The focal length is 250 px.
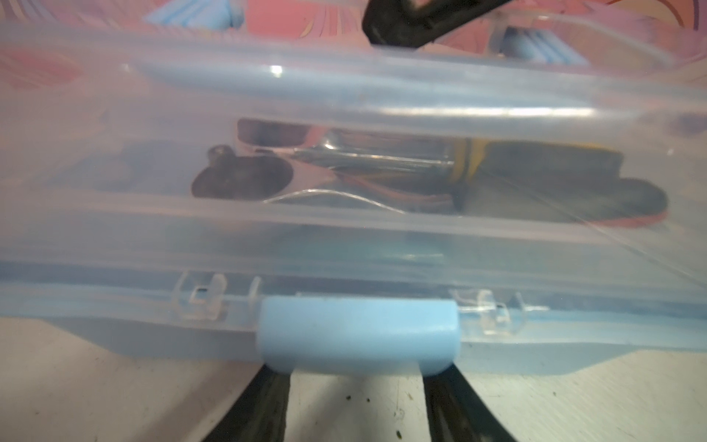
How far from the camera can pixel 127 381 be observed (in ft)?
0.384

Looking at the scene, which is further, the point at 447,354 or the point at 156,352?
the point at 156,352

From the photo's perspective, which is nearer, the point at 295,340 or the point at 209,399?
the point at 295,340

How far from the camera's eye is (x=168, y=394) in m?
0.115

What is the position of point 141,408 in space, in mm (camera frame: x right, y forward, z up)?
(-96, 111, -81)

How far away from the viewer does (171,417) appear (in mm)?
110

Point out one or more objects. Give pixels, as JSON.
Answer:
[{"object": "blue latch", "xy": [357, 332]}]

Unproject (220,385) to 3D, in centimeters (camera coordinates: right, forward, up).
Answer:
(-6.5, 11.8, -7.6)

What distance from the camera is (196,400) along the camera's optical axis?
114 millimetres

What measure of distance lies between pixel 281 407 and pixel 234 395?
2.00 inches

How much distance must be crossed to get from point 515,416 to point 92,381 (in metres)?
0.201

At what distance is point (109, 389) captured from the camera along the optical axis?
0.377ft

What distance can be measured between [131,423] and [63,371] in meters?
0.046

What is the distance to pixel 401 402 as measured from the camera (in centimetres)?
11.9

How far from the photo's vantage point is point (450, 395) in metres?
0.070

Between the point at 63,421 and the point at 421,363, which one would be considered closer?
the point at 421,363

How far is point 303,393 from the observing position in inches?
4.66
